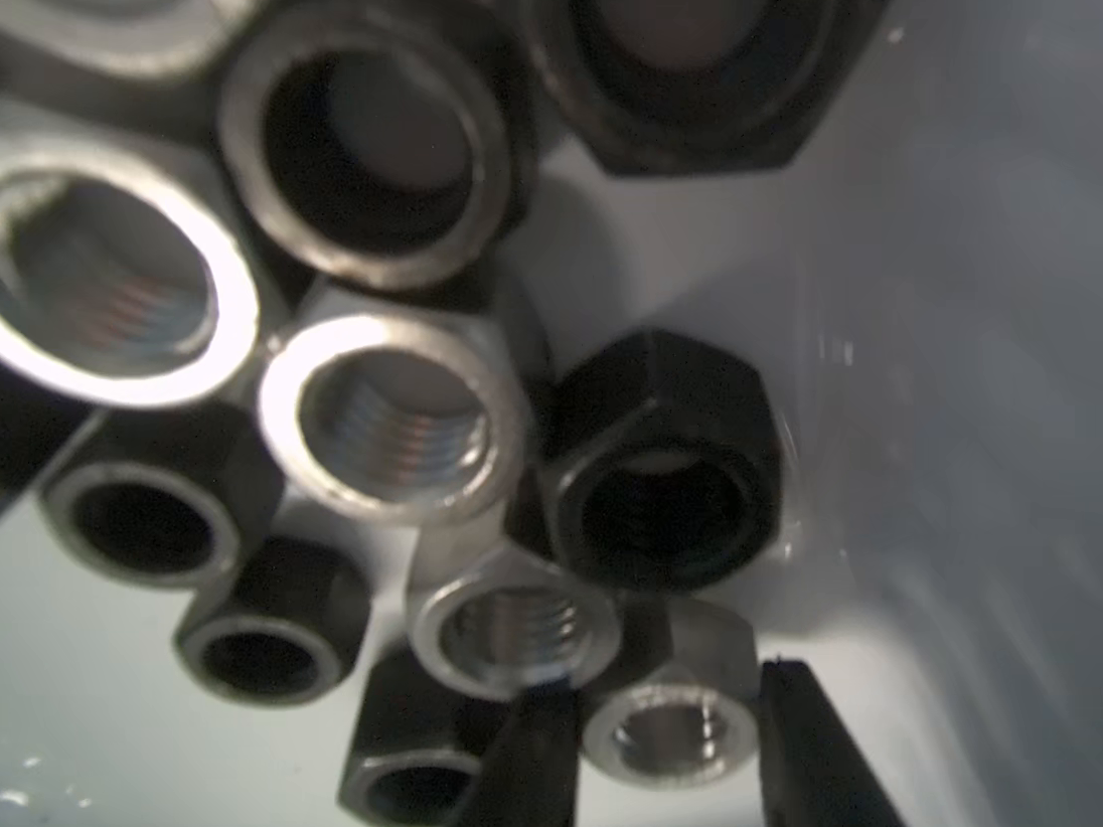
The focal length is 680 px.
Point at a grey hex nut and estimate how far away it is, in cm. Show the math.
Position in the image: (699, 664)
Edge pixels: (583, 692), (757, 692)
Size in pixels = 757 − 583 = 174 px
True size ≈ 2.3 cm
Depth = focal length × true size / size in pixels = 680 × 2.3 / 174 = 9.0 cm
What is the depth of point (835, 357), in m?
0.07
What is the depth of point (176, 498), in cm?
7.4
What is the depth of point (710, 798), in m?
0.13
